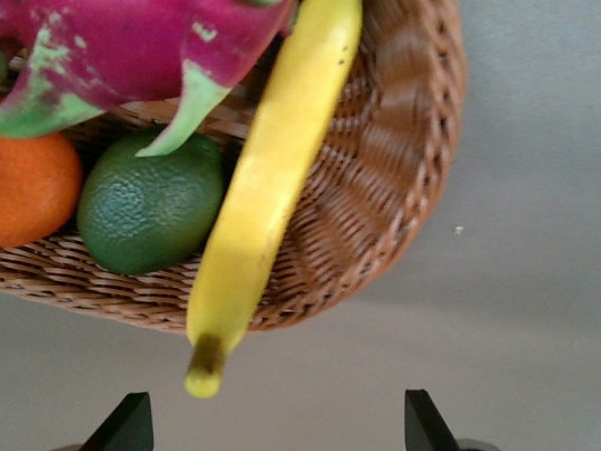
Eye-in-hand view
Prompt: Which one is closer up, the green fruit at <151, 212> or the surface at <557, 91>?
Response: The green fruit at <151, 212>

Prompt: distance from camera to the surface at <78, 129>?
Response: 244 mm

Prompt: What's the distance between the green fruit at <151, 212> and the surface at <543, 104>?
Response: 230 mm

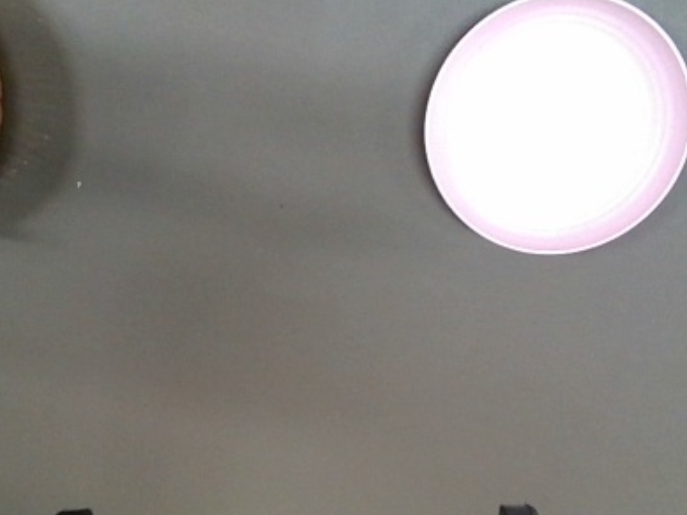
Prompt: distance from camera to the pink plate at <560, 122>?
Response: 521 mm

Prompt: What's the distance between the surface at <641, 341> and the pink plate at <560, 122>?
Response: 202 mm

